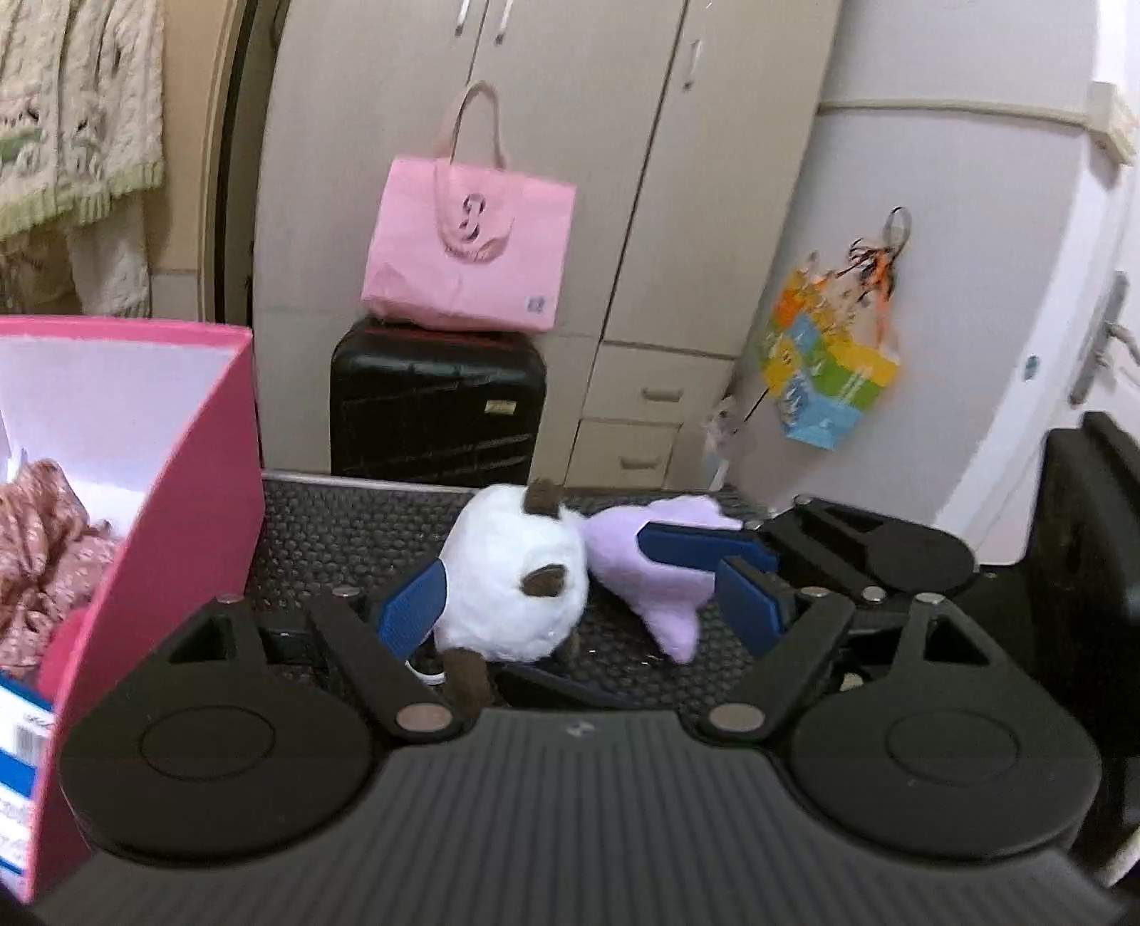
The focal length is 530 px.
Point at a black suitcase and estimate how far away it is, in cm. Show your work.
Pixel: (421, 407)
Opposite edges: (329, 394), (541, 414)
Span in pixels = √((541 - 329)² + (414 - 394)²) = 213 px
Physical span ≈ 34.5 cm
Distance from the camera = focal length × physical span / span in pixels = 530 × 34.5 / 213 = 85.8 cm
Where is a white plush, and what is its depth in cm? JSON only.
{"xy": [496, 545], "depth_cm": 20.9}
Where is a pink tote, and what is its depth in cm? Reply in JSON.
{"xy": [469, 246], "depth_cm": 79.4}
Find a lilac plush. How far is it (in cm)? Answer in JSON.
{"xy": [667, 596], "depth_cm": 24.7}
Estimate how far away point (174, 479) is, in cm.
13.3
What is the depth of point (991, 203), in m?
0.529
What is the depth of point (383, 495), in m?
0.309
